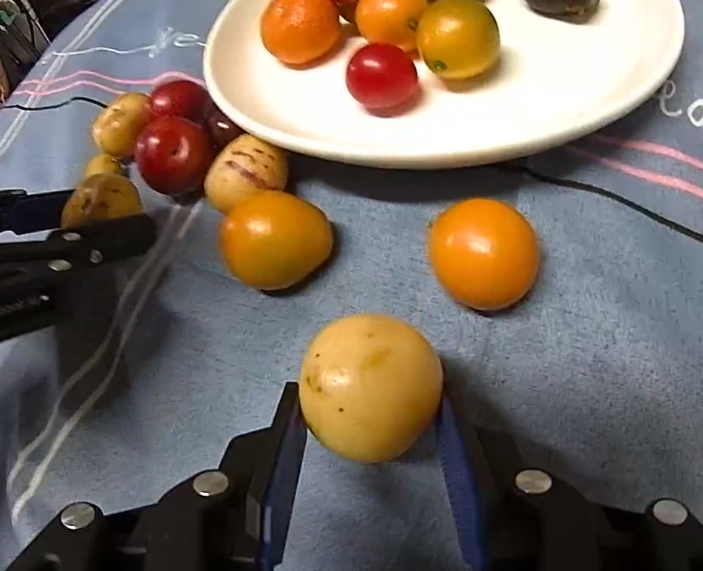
<question>Less than 9 cm from the camera: is that where the spot at [446, 101] is? (yes/no)</question>
<answer>No.</answer>
<question>Estimate depth: the spot at [477, 486].</question>
<answer>7.7 cm.</answer>
<question>Compare the depth of the spot at [186, 510] and the spot at [329, 150]; which is closer to the camera?</question>
<answer>The spot at [186, 510].</answer>
<question>distance camera the spot at [506, 292]</question>
<answer>13.7 cm.</answer>
<question>How far away does the spot at [48, 11] sit from the point where this was shot?</question>
<answer>128.4 cm.</answer>
<question>Depth reading at the spot at [68, 235]?</question>
<answer>15.0 cm.</answer>
<question>How far is the spot at [48, 11] located from the spot at [186, 510]?</question>
<answer>201.4 cm.</answer>
